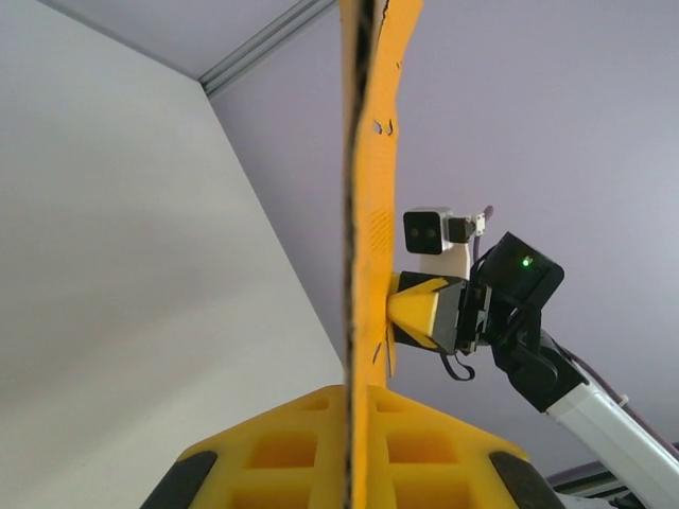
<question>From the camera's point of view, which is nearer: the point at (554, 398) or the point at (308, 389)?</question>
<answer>The point at (554, 398)</answer>
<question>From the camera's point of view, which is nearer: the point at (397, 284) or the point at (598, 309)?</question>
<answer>The point at (397, 284)</answer>
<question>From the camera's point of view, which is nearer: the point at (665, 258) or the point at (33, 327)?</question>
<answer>The point at (33, 327)</answer>
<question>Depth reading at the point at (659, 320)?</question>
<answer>68cm</answer>
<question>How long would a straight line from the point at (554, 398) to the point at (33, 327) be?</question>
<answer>47cm</answer>
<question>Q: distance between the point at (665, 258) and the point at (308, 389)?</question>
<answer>61cm</answer>
